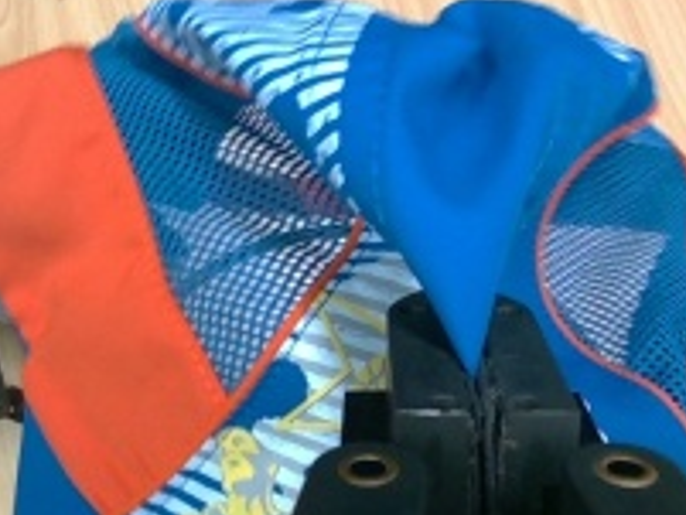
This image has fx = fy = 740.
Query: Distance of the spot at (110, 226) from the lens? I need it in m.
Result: Depth: 0.15 metres.
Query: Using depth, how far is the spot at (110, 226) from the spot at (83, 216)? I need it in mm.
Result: Roughly 7 millimetres.
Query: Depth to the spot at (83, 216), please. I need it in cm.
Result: It's about 15 centimetres away.
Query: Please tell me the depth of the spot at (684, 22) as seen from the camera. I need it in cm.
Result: Estimated at 47 centimetres.
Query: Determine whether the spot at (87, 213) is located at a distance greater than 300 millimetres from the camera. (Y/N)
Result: N
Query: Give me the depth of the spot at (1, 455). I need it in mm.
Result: Looks like 365 millimetres.
